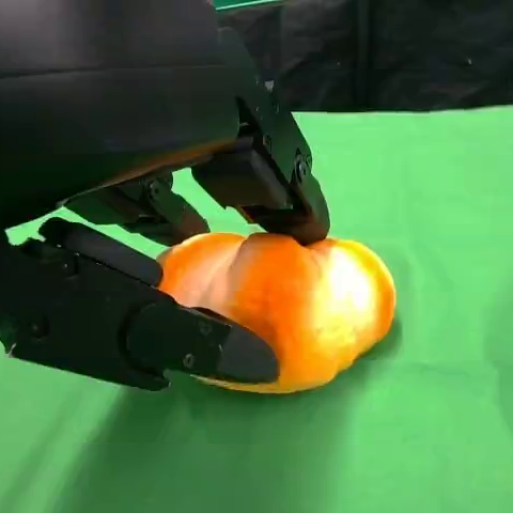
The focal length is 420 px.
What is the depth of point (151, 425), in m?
0.156
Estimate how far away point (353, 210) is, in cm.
27.0
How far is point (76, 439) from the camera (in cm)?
15.5
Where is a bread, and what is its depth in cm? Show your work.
Position in the image: (312, 305)
Edges: (274, 393), (280, 235)
Size in the image = √((280 - 274)² + (393 - 235)²) = 158 px
True size ≈ 5.3 cm
Depth = focal length · true size / size in the image = 420 · 5.3 / 158 = 14.1 cm
